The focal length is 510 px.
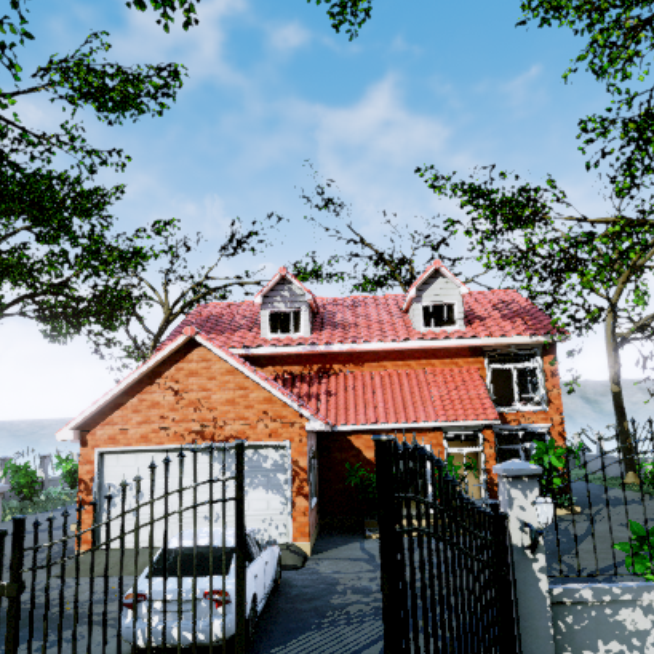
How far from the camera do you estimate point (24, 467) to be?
937 inches

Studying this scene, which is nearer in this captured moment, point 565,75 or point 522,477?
point 522,477

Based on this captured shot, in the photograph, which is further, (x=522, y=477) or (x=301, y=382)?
(x=301, y=382)

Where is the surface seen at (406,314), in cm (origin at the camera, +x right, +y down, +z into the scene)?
(344, -44, 2187)

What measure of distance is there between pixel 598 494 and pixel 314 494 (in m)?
14.0

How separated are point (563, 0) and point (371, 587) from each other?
16.4 meters

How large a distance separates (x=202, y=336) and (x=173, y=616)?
26.2ft

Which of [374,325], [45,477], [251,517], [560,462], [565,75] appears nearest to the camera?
[251,517]

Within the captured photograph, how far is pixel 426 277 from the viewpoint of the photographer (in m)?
20.1

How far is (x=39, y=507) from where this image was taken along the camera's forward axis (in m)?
24.3

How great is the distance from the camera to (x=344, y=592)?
959cm

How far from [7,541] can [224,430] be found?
368 inches

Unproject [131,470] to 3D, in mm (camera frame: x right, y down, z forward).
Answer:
(-5137, 3861, 13434)

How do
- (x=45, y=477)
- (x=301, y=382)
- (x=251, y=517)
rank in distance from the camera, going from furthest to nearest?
(x=45, y=477)
(x=301, y=382)
(x=251, y=517)

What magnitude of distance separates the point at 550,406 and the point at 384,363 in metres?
6.42

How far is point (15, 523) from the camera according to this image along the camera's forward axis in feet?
19.1

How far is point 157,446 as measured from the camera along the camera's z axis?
43.9 feet

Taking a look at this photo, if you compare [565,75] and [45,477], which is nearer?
[565,75]

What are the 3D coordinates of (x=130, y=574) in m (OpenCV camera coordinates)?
(-4.52, 5.75, 11.59)

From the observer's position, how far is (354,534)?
15178 mm

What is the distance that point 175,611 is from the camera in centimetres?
666

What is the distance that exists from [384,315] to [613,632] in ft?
55.5

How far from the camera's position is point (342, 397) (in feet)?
59.4
